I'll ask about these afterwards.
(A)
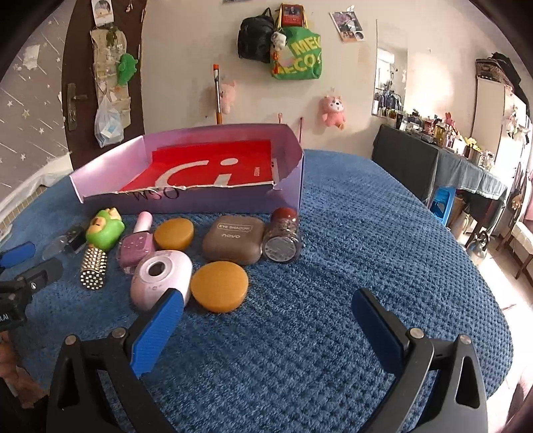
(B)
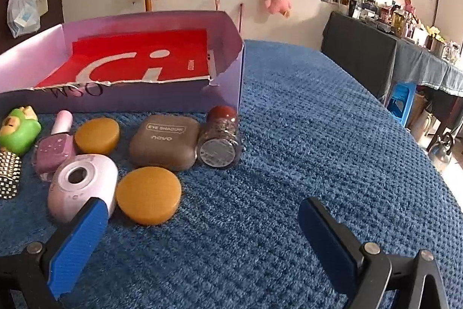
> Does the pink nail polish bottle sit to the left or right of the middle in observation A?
left
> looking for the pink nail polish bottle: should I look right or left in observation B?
left
